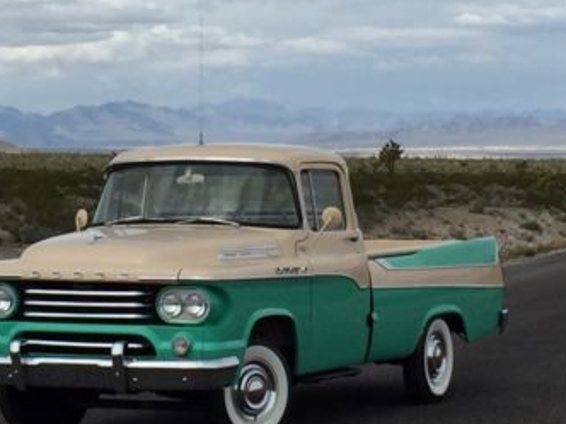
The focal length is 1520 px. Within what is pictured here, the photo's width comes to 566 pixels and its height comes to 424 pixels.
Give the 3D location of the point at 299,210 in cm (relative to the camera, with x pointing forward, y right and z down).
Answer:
(1069, 11, -1)

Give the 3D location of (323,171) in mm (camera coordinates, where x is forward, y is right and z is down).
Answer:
(11273, 295, -302)

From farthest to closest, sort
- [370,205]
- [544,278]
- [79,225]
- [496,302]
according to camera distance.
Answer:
[370,205] > [544,278] > [496,302] > [79,225]

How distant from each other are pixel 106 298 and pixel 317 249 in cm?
176

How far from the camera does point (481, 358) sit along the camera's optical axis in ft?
49.6

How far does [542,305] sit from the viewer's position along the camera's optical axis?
20.5 metres

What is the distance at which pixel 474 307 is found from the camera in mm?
12670

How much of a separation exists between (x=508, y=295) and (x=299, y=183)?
11.9m

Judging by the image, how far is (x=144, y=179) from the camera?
1097cm

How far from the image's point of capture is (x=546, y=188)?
61.3 meters

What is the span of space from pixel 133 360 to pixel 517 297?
13160mm

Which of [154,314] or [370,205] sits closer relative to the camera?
[154,314]

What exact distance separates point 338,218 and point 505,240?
30.2m

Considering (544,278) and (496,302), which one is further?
(544,278)

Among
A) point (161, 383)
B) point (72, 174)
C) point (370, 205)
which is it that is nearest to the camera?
point (161, 383)

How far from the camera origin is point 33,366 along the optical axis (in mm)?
9543

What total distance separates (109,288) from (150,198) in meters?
1.52

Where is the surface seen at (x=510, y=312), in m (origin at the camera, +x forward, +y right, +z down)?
(19.61, 2.89, 1.28)

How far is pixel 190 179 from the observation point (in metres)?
10.8

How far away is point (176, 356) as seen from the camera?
9.34 m

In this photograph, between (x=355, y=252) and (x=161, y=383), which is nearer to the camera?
(x=161, y=383)

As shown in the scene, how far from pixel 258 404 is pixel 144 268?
4.45 ft

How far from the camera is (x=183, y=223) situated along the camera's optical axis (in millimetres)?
10594
